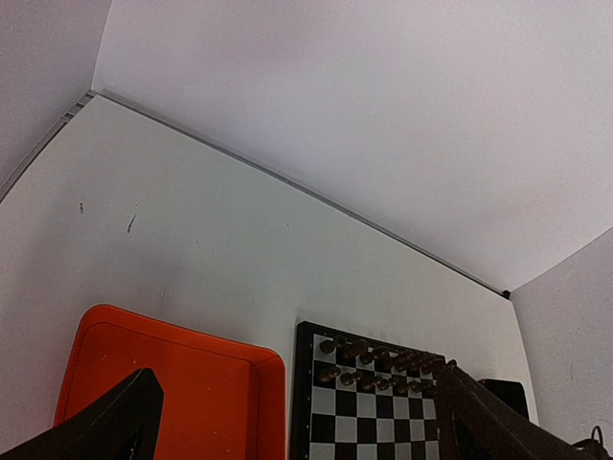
Tell me the distance from the viewpoint to the point at (215, 297). Reply in plain English.
=> Maybe 34.8 cm.
In this picture, how far from the camera is the point at (189, 433)? Reply in plain English.
=> About 24.8 cm from the camera.
I'd like the distance from the camera to the point at (511, 299). Reply in plain English.
=> 82.8 cm.
Looking at this photo, what's the depth of the point at (409, 253)? Reply in plain English.
=> Around 61.4 cm.
Depth of the point at (92, 82) from the viewer? Reply in plain English.
=> Around 41.8 cm.
what is distance between the point at (511, 299) and the point at (215, 297)
Reply in plain English.
=> Approximately 89.6 cm.
